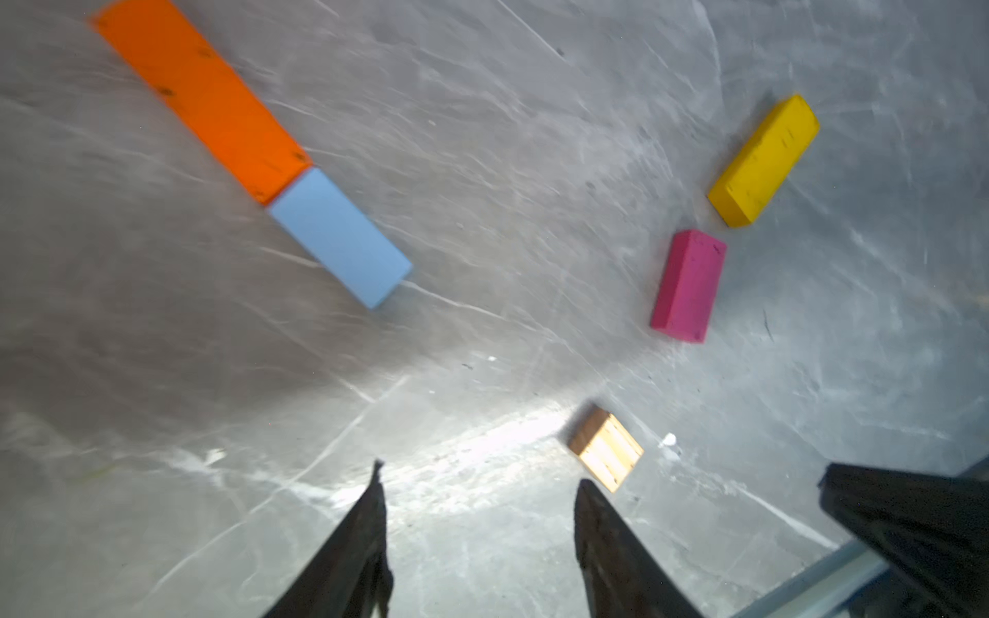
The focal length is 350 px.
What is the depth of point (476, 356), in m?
0.188
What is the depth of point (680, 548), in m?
0.221
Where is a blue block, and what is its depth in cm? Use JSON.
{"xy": [340, 238], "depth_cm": 15.8}
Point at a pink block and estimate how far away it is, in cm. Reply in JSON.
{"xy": [689, 286], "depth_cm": 20.8}
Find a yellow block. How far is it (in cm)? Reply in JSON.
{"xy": [763, 160], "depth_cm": 22.4}
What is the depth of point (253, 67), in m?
0.162
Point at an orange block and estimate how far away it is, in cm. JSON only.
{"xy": [201, 97], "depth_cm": 14.5}
